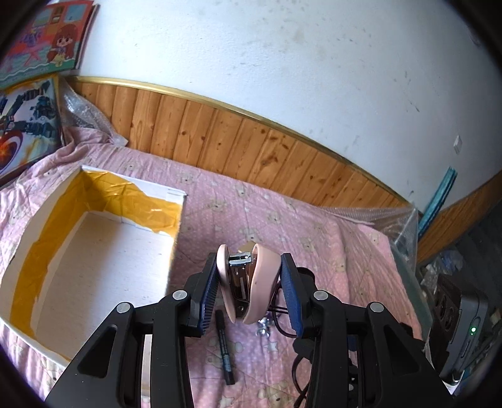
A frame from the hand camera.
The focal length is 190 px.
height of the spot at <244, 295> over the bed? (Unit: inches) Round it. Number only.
8
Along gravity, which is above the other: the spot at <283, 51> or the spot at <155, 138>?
spot at <283, 51>
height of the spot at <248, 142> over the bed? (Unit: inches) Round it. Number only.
5
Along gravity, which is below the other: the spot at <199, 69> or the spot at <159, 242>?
spot at <159, 242>
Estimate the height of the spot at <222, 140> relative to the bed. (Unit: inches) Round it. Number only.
5
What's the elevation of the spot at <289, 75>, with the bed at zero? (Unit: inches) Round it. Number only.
15
